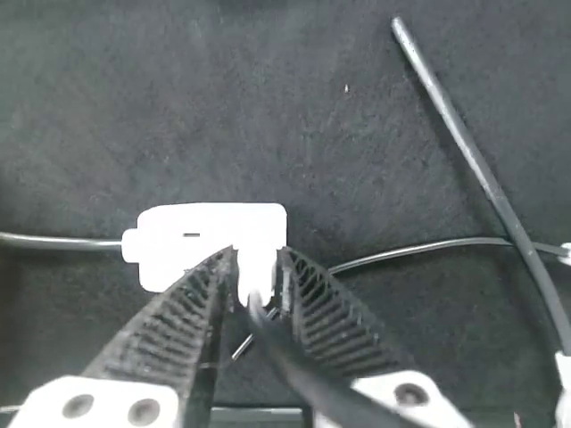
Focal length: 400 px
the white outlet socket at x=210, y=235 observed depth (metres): 0.136
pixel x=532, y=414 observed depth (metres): 0.149
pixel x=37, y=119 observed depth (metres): 0.151
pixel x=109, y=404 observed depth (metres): 0.072
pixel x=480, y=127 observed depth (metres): 0.144
